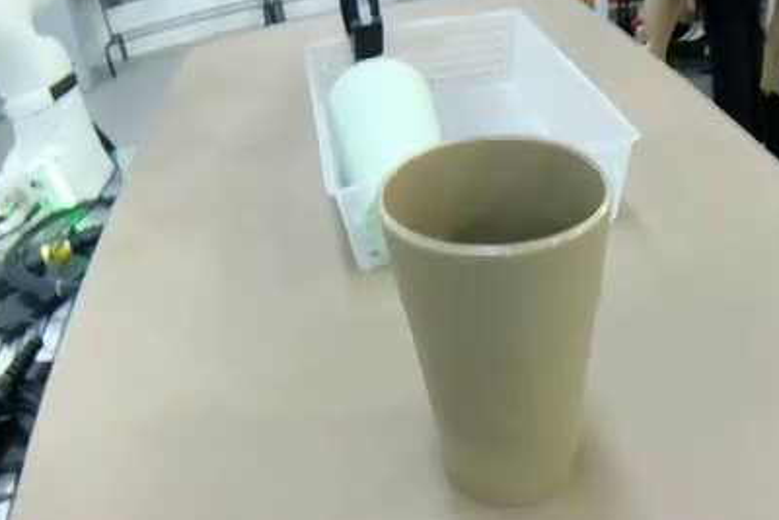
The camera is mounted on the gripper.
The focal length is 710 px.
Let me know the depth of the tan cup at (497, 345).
Looks like 25.4 centimeters.
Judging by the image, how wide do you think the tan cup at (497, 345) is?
Around 7.2 centimeters, I'd say.
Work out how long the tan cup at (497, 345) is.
Somewhere around 16.8 centimeters.
